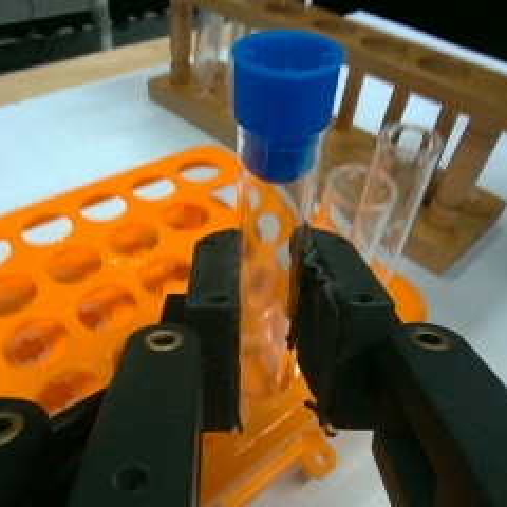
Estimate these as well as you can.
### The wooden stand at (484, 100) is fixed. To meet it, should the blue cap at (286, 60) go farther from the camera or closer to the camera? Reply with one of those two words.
farther

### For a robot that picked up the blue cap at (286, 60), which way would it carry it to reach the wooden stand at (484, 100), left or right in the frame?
right

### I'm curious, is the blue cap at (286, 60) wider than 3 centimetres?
no

